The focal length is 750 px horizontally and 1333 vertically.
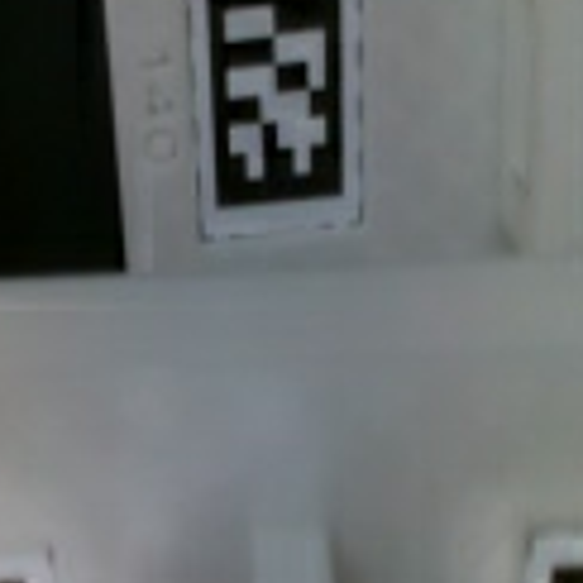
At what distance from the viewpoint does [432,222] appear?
11.8 centimetres

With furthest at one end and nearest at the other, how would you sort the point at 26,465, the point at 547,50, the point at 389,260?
1. the point at 389,260
2. the point at 547,50
3. the point at 26,465

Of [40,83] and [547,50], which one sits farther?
[40,83]

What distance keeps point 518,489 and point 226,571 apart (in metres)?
0.029

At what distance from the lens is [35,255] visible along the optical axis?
132mm

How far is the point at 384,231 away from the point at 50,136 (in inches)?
2.27

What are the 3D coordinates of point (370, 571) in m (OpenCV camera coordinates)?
(0.008, 0.016, 0.075)

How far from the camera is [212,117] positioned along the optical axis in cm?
11.4

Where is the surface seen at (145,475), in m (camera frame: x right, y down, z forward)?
(-0.014, 0.010, 0.072)

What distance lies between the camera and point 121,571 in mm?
74

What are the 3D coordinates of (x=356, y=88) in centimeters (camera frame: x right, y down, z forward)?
(1.0, -1.7, 11.4)

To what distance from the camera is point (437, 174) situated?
0.117 m

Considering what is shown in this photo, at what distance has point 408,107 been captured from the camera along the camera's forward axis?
11.5cm

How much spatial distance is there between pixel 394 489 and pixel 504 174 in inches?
1.99

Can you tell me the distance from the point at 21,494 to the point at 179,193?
0.164 feet

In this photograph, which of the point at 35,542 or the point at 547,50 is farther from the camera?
the point at 547,50

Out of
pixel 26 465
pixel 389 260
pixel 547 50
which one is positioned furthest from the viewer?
pixel 389 260

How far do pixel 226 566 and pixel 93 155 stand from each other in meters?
0.068

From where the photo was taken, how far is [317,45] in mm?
113

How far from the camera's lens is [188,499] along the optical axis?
73mm

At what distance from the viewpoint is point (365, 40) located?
0.112 metres

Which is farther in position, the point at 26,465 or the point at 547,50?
the point at 547,50

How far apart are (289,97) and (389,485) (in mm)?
50
